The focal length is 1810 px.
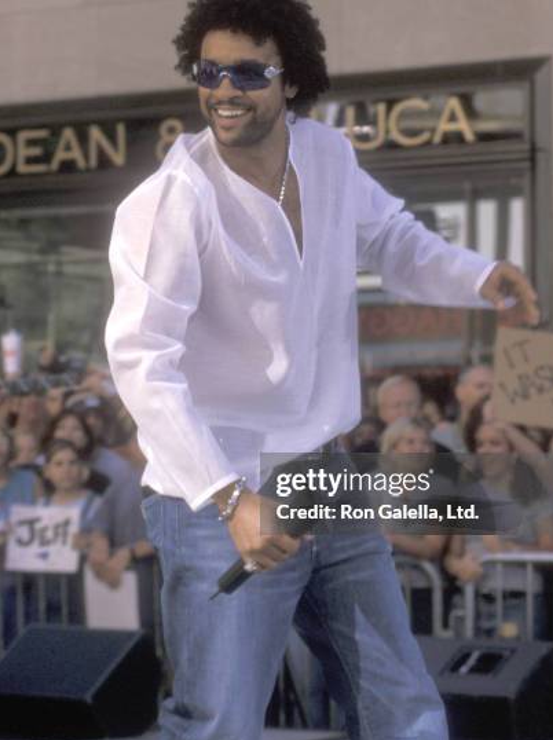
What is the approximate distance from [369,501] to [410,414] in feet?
17.6

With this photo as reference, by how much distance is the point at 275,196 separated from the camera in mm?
3255

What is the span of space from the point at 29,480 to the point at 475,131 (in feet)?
9.54

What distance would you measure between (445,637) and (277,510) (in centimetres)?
381

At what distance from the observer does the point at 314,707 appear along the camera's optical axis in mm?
6839

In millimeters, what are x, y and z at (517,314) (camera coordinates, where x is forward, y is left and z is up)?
(3429, -457, 105)

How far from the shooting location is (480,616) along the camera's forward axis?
273 inches

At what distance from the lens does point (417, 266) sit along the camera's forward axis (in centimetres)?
351

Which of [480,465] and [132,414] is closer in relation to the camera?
[132,414]

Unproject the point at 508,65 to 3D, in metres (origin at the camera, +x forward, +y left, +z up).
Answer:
(9.00, -1.15, 1.51)

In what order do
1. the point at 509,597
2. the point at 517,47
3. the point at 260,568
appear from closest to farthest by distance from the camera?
the point at 260,568, the point at 509,597, the point at 517,47

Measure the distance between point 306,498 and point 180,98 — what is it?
22.7ft

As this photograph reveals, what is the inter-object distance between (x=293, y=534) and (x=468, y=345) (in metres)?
6.06

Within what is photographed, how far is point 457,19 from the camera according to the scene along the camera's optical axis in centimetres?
902

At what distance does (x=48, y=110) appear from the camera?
1001 cm

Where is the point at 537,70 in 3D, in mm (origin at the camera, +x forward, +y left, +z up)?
(8946, -1288, 1478)

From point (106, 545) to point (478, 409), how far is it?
173 cm

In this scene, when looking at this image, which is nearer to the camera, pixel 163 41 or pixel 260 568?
pixel 260 568

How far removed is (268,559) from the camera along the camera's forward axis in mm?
2939

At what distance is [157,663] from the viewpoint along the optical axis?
663 cm

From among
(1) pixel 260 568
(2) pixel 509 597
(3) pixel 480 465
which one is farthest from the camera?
(2) pixel 509 597

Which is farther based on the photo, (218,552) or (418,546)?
(418,546)

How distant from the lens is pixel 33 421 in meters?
9.10
